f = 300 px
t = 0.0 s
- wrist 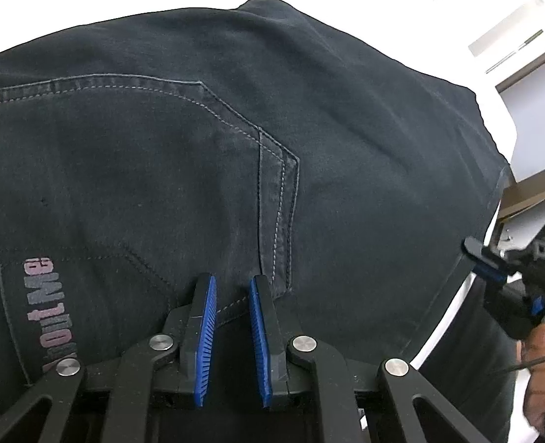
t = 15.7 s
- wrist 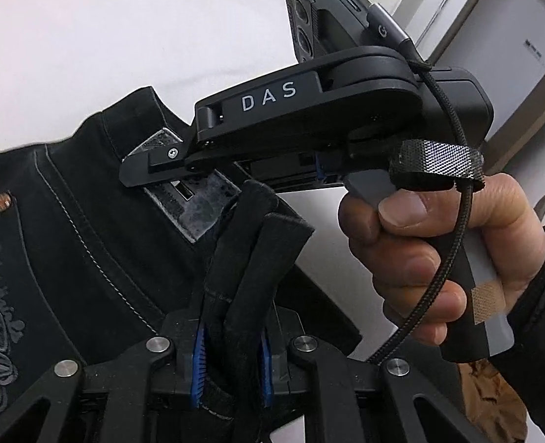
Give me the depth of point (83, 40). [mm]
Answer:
285 millimetres
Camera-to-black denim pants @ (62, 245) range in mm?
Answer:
126 millimetres
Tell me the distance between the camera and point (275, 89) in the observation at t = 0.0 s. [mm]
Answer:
161 millimetres
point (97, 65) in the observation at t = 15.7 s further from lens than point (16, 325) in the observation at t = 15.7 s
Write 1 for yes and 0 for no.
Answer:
1
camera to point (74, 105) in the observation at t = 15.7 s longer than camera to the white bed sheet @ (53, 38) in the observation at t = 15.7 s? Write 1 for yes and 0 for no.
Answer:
0
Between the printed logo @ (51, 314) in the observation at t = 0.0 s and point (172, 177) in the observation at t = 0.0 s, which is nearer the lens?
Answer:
the printed logo @ (51, 314) in the observation at t = 0.0 s
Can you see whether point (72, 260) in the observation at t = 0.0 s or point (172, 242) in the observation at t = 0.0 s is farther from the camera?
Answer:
point (172, 242) in the observation at t = 0.0 s
